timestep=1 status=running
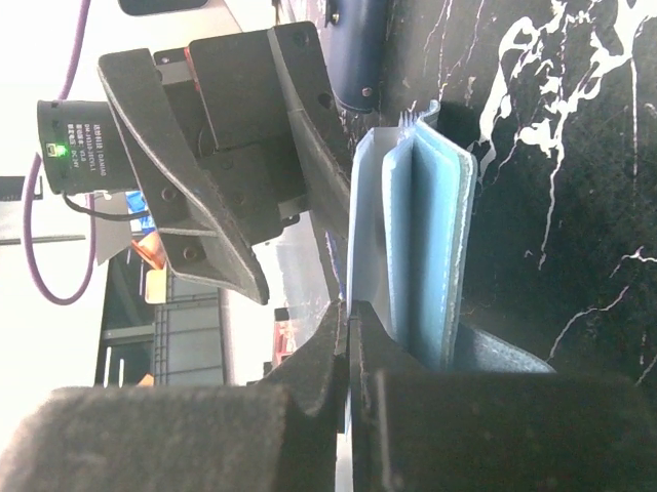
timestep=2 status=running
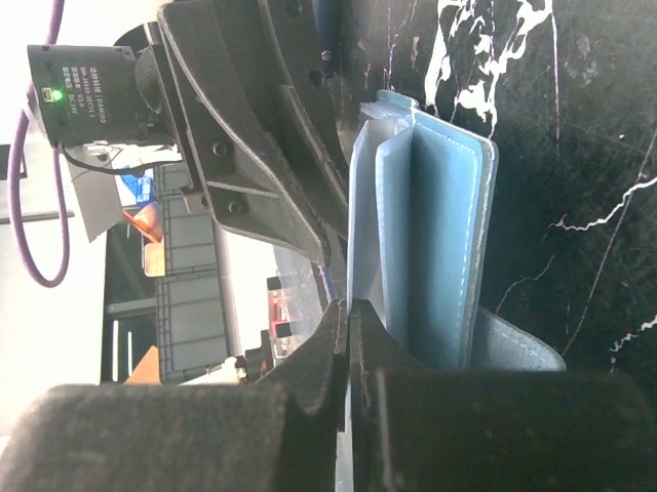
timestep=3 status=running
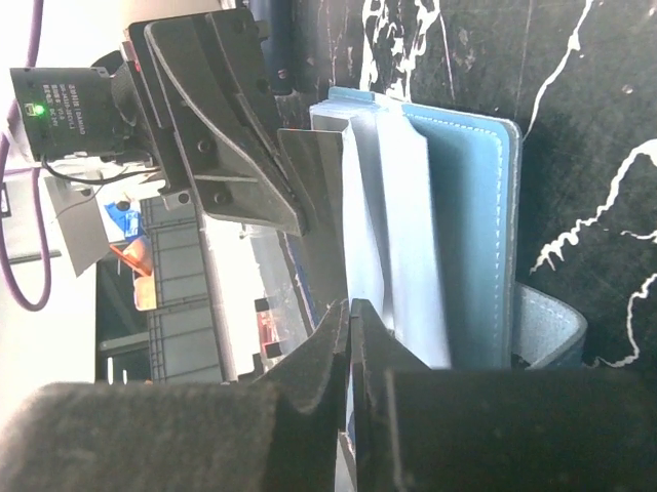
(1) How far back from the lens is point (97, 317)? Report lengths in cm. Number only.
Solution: 284.9
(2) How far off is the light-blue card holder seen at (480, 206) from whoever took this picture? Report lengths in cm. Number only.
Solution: 10.7
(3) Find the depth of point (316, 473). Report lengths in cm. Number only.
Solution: 5.6
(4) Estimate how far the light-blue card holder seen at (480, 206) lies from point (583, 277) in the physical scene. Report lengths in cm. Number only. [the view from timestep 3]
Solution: 2.8
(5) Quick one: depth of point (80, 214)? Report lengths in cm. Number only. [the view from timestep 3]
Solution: 116.7
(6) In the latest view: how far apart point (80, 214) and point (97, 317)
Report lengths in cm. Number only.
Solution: 193.7
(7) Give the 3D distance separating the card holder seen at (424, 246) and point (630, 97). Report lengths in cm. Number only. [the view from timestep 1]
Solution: 7.0
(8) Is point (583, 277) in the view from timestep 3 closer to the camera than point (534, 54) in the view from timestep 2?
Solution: Yep
